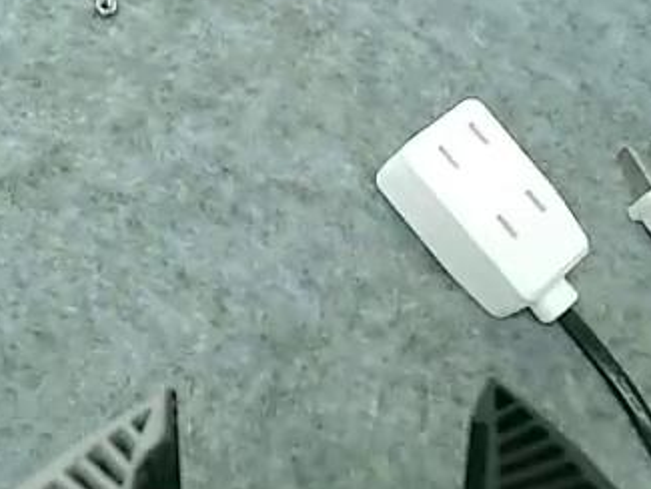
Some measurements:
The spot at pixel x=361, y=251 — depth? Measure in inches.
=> Its depth is about 7.8 inches.
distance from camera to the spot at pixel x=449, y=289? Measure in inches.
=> I'd estimate 8.0 inches.
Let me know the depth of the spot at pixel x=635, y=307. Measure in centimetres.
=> About 21.9 centimetres from the camera.
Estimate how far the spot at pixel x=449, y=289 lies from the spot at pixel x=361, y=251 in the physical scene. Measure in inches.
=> Around 0.9 inches, point to point.
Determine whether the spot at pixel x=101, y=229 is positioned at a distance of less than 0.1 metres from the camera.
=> No.
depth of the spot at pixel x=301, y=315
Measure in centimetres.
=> Its depth is about 19.1 centimetres.
